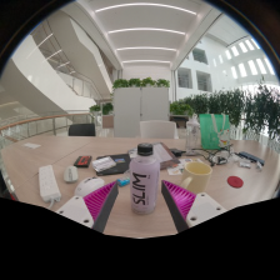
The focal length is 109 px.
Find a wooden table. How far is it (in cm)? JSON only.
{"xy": [50, 153], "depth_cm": 57.5}
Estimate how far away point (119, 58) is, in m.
6.102
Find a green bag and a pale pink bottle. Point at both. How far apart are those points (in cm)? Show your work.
Green bag: pixel (214, 130), depth ≈ 64.4 cm
Pale pink bottle: pixel (144, 182), depth ≈ 19.9 cm
Gap in the image plane ≈ 53.5 cm
Depth gap = 64.4 - 19.9 = 44.5 cm
Straight-line distance = √(gap in the image plane² + depth gap²) = √(53.5² + 44.5²) = 69.6 cm
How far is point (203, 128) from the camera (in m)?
0.698
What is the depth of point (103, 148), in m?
0.740
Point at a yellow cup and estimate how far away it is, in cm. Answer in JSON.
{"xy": [198, 168], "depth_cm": 32.3}
